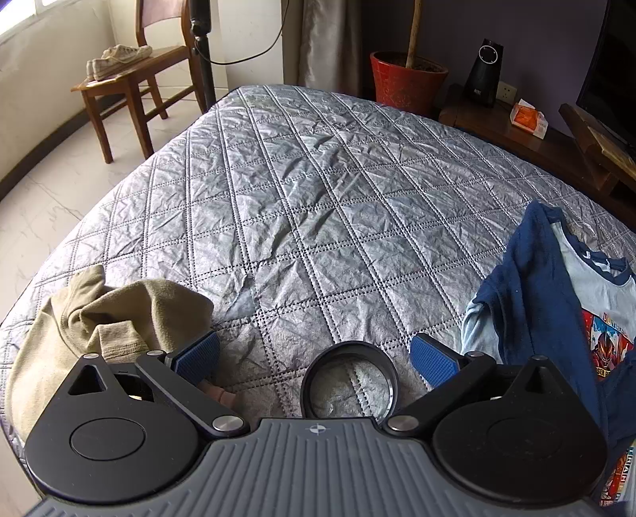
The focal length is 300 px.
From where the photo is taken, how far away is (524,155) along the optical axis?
0.687m

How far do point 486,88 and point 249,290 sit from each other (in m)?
1.048

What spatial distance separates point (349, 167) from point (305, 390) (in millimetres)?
254

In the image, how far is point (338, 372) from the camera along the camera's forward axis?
0.653ft

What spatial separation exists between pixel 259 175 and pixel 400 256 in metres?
0.182

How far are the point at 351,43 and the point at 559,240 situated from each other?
35.39 inches

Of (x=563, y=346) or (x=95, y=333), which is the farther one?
(x=563, y=346)

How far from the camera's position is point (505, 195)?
1.054 feet

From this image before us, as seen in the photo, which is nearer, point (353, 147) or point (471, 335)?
point (471, 335)

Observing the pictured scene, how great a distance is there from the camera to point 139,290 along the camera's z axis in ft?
0.540

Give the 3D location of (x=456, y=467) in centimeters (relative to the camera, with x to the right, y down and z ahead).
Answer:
(2.6, 3.8, 4.2)

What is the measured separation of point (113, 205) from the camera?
300 mm

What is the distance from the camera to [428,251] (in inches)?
10.44

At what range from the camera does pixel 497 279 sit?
231mm

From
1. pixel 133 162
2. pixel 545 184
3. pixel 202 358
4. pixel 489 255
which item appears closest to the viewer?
pixel 202 358

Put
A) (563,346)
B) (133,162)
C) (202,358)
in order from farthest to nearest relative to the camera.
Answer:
(133,162) > (563,346) > (202,358)

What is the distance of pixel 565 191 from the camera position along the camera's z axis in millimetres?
341

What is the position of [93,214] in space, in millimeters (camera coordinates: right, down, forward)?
(-281, -65, 291)

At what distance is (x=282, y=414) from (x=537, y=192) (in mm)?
429

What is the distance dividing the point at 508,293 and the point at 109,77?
3.738ft

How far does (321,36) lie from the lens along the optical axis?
759mm

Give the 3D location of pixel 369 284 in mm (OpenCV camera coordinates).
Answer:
(43, 15, 244)

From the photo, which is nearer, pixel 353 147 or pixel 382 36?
pixel 353 147
